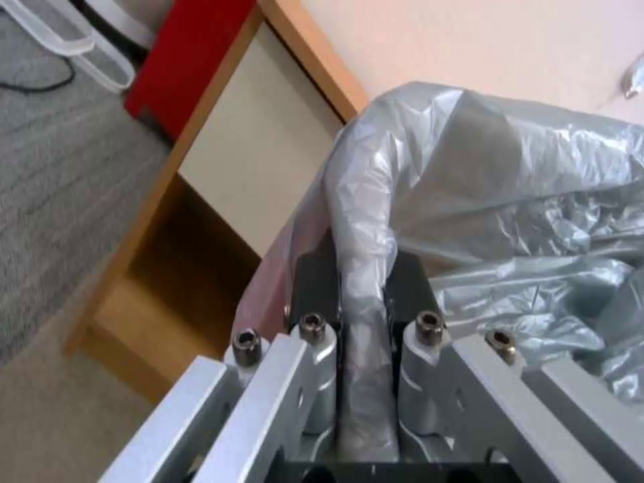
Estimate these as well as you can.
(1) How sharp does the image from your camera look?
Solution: Slightly soft and grainy
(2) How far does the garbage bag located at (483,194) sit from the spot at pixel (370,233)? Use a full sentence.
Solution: The garbage bag located at (483,194) lies at a distance from the spot at pixel (370,233) of about 6.0 cm.
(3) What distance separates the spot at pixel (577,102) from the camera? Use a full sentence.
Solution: The estimated depth of the spot at pixel (577,102) from the camera is 64.1 cm.
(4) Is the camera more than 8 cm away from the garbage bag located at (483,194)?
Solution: Yes.
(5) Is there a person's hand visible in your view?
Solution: No, none is visible.
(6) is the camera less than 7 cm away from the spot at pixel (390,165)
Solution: No.
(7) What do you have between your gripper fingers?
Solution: I have a bunched-up part of a shiny grey plastic bag between my fingers.
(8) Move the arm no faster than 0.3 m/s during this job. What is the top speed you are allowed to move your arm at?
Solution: My arm may move at up to 0.3 m/s.
